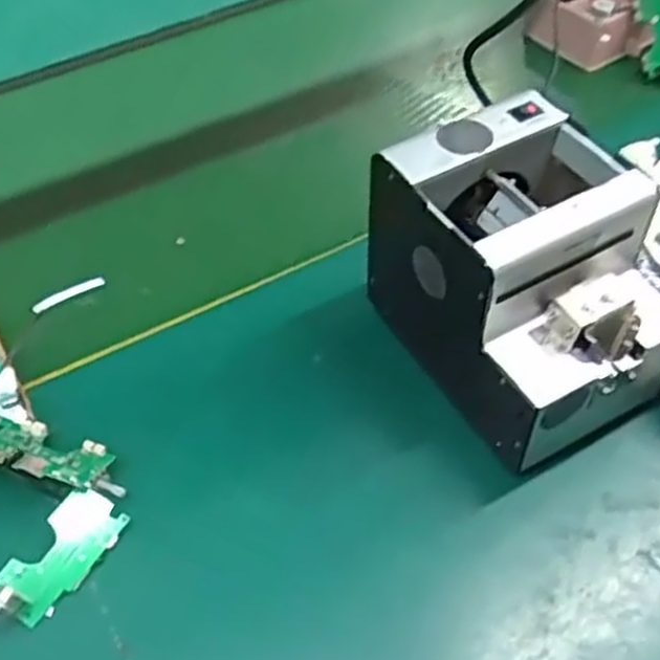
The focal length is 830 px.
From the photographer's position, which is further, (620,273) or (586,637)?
(620,273)

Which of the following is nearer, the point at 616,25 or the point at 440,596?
the point at 440,596

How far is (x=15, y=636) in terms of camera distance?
475mm

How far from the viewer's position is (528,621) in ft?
1.570

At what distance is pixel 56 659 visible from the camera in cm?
46.6

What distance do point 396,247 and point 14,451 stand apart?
28.3 cm

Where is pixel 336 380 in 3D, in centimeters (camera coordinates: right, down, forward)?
(0.5, 3.7, 59.5)

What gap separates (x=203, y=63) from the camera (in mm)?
1176

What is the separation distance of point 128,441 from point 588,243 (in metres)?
0.319

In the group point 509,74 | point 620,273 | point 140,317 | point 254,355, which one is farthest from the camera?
point 509,74

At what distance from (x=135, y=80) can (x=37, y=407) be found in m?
0.820

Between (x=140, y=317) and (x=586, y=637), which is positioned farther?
(x=140, y=317)

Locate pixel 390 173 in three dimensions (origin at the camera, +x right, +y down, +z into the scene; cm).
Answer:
(3.7, -9.7, 52.0)

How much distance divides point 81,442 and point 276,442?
0.130 metres

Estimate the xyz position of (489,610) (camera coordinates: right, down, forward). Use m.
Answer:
(0.094, 0.165, 0.479)

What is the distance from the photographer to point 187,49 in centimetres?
115.5

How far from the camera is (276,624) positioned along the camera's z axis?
1.565 ft

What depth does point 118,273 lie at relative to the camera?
695mm

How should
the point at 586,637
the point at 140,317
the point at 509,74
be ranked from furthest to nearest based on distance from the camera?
the point at 509,74 → the point at 140,317 → the point at 586,637

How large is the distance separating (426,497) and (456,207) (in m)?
0.194

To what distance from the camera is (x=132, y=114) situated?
4.405 ft

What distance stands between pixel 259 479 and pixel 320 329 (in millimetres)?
135

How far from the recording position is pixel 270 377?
59.6cm
